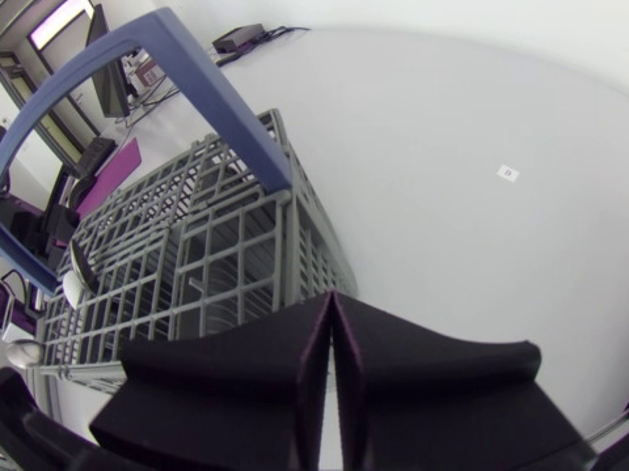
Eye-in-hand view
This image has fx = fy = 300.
Input: Find which of the surface at (190, 22) and the surface at (536, 20) lies farther from the camera.
Output: the surface at (190, 22)
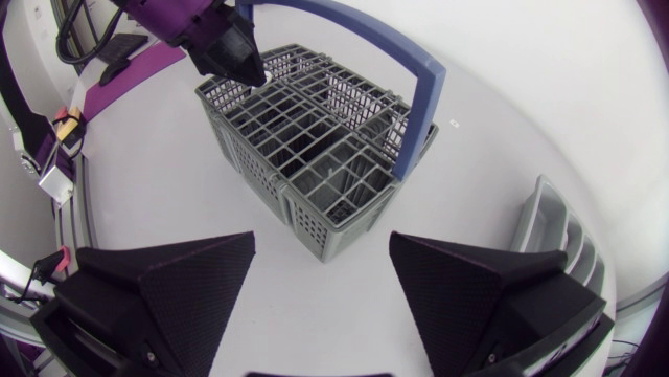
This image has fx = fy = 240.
Input: Find which of the surface at (140, 178) and the surface at (350, 271) lies farther from the camera.
Output: the surface at (140, 178)
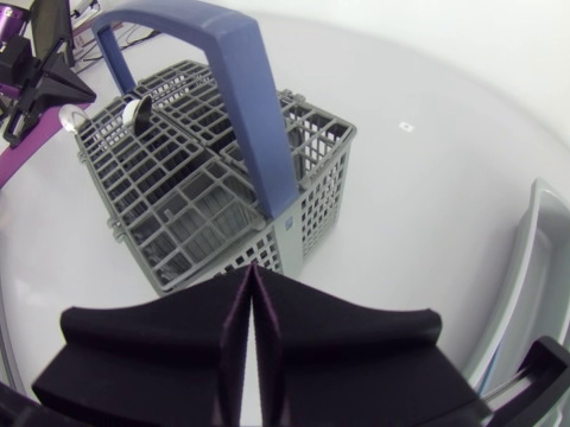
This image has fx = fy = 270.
Input: Find which of the surface at (394, 27) and the surface at (57, 319) lies farther from the camera.
Output: the surface at (394, 27)
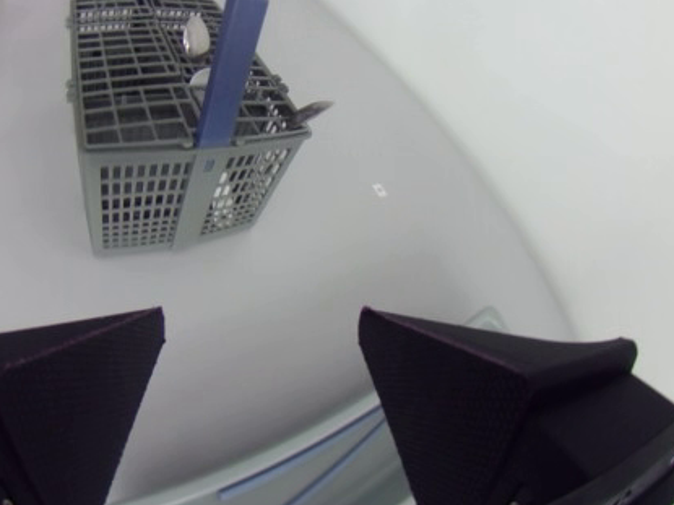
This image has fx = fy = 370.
Input: Find which of the surface at (185, 276) and the surface at (458, 176) lies farther from the camera.
Output: the surface at (458, 176)
